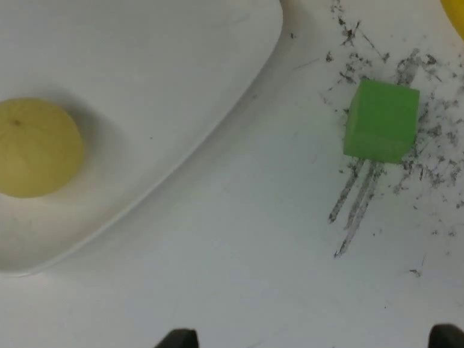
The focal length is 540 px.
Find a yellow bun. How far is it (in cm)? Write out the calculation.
Pixel: (24, 147)
Endpoints: (9, 99), (41, 196)
Size in the image = √((41 − 9)² + (196 − 99)²) = 102 px
Physical size ≈ 5.3 cm
Depth = focal length × physical size ÷ size in the image = 540 × 5.3 ÷ 102 = 28.1 cm
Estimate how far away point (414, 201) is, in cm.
33.7
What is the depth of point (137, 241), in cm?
31.4
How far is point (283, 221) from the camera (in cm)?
32.6
